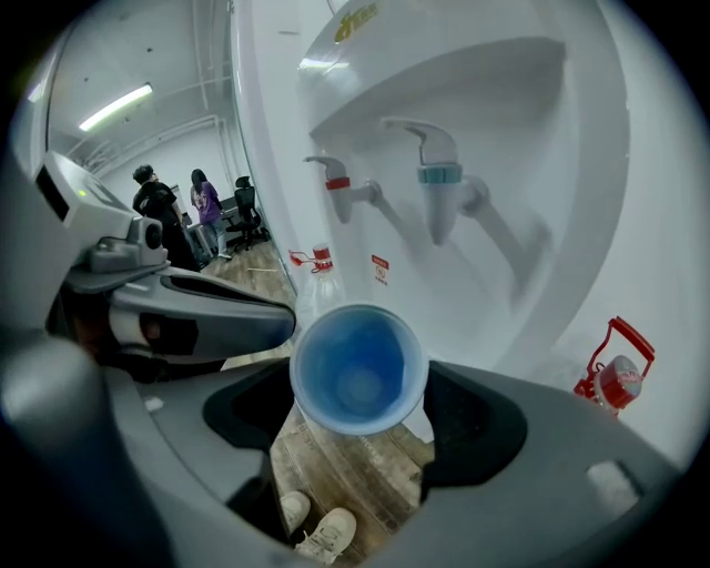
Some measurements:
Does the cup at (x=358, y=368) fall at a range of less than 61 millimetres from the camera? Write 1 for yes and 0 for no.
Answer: 0
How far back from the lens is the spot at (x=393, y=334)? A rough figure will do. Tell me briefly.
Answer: Roughly 91 millimetres.
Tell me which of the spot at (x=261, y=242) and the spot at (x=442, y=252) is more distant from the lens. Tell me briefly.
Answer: The spot at (x=261, y=242) sits farther back.
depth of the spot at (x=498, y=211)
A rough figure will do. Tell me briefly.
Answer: Its depth is about 88 millimetres.
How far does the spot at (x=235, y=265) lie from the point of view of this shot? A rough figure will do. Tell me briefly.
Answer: It's 1973 millimetres away.
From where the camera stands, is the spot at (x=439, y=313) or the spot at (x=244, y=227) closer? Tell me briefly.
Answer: The spot at (x=439, y=313), by the look of it.
